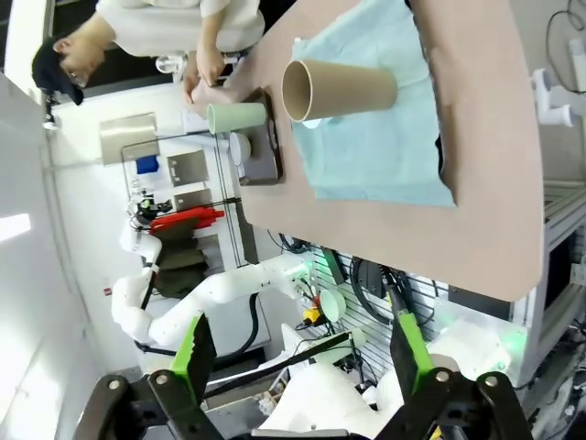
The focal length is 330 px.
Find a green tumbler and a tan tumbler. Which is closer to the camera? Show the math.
Green tumbler: pixel (224, 116), depth ≈ 86.3 cm
Tan tumbler: pixel (320, 89), depth ≈ 39.5 cm
Comparison: 39.5 < 86.3
Answer: tan tumbler
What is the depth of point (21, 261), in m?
2.31
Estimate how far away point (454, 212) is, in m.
0.44
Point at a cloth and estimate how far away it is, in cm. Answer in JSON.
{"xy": [373, 155], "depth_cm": 55.0}
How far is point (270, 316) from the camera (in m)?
4.49
